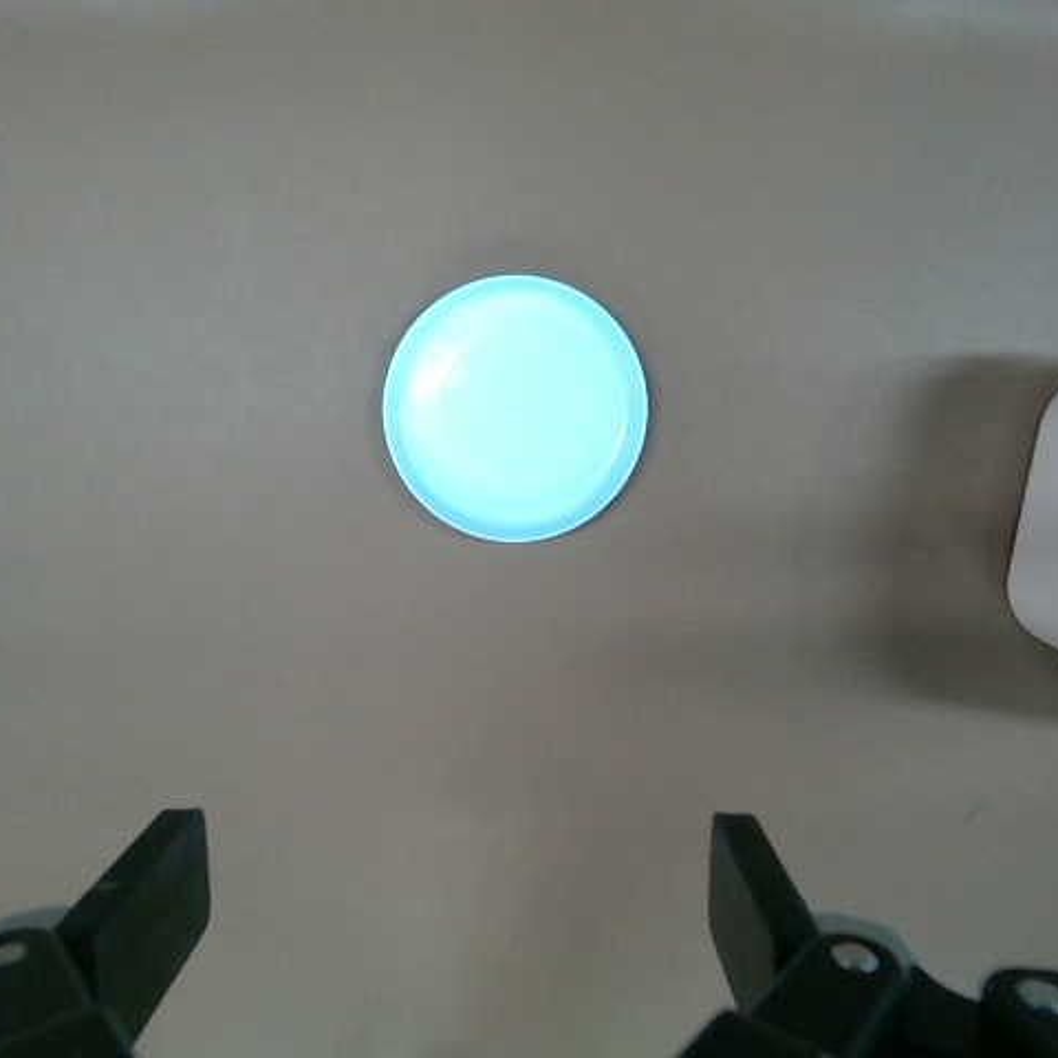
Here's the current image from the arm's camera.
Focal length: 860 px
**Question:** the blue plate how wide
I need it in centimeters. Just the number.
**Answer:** 18.4

